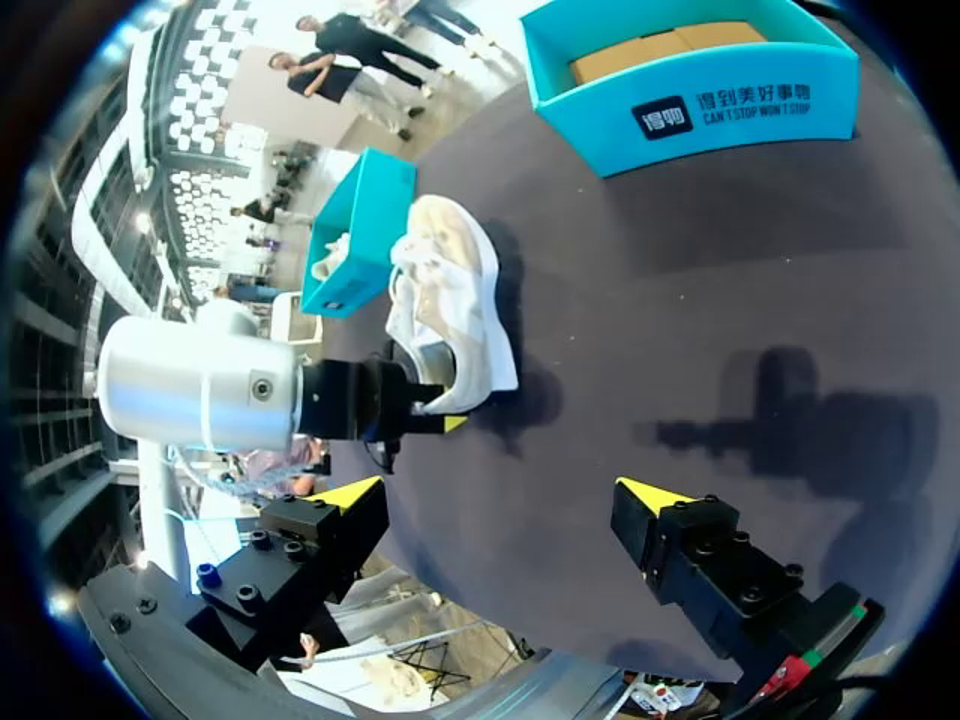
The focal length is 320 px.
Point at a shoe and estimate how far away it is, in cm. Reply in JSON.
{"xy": [444, 255], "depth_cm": 34.3}
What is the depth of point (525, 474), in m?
0.39
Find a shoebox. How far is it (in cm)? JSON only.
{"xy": [368, 206], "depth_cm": 52.3}
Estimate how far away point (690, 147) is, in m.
0.24
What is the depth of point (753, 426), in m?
0.22
